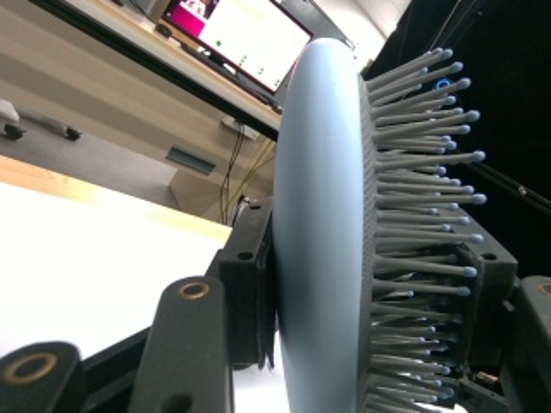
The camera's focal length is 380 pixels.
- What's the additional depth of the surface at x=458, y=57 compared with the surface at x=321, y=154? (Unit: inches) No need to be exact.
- 53in
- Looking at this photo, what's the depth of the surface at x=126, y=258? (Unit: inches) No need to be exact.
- 15in
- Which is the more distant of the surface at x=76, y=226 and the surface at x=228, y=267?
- the surface at x=76, y=226
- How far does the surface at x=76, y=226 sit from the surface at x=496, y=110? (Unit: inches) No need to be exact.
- 55in
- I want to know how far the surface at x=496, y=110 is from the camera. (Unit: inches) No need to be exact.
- 51in
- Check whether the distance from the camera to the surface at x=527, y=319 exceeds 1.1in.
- yes
